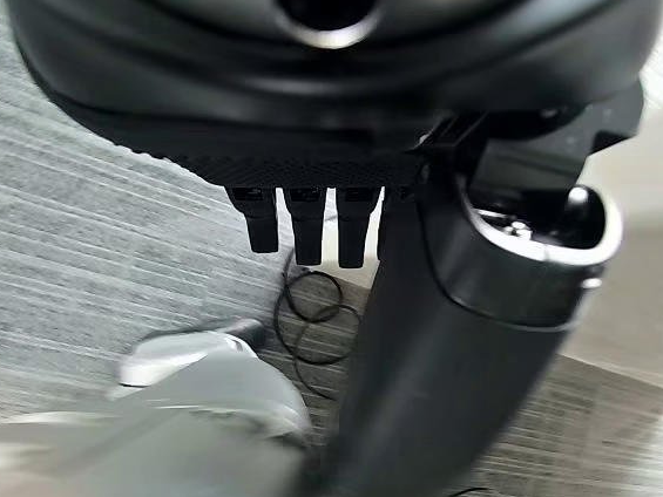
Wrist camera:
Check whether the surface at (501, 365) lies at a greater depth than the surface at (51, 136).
No.
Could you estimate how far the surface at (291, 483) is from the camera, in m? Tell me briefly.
Depth: 0.129 meters.
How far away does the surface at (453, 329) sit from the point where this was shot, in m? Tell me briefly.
It's about 0.066 meters away.
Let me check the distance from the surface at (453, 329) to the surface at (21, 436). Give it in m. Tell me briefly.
Approximately 0.187 meters.
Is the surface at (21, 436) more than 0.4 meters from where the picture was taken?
No.
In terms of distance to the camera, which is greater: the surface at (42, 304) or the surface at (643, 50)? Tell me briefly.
The surface at (42, 304) is more distant.
